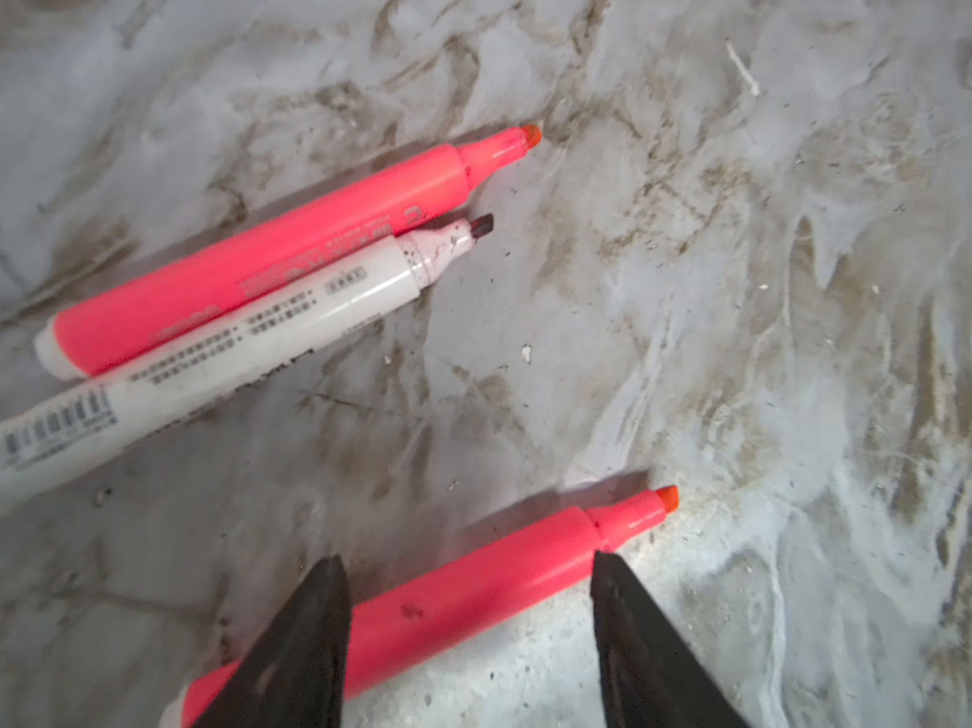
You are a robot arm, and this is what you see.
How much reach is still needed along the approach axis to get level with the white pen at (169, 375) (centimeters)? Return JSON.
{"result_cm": 2.6}
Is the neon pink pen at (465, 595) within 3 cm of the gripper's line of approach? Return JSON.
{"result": true}
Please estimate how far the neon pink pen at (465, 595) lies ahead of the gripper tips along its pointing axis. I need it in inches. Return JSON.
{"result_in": 0.4}
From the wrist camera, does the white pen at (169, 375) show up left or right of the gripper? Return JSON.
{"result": "left"}
